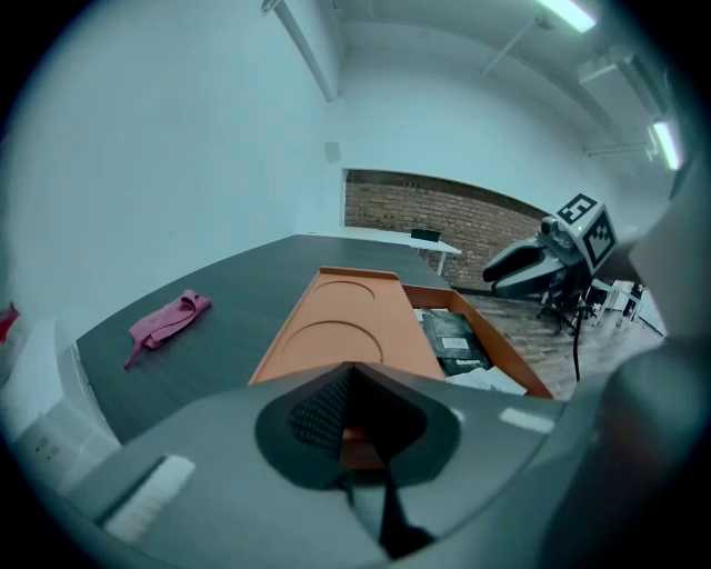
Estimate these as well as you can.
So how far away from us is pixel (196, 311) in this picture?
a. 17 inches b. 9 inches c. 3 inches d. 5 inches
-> b. 9 inches
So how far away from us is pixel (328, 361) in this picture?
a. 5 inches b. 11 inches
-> a. 5 inches
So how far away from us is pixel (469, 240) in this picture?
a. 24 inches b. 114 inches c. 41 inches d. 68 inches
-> d. 68 inches
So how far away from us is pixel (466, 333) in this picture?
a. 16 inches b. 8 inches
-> b. 8 inches
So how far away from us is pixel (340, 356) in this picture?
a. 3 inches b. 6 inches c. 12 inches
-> b. 6 inches
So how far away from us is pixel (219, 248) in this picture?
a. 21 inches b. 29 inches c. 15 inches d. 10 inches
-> a. 21 inches
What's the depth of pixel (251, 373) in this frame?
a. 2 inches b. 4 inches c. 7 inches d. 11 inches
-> c. 7 inches
